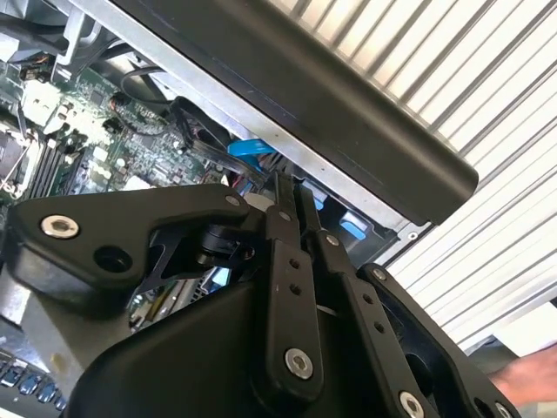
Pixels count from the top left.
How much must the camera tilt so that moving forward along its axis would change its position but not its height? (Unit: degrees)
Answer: 59°
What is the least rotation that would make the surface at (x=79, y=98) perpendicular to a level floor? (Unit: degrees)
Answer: 87°
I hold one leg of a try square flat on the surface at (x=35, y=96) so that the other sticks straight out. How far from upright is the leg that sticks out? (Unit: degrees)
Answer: 0°
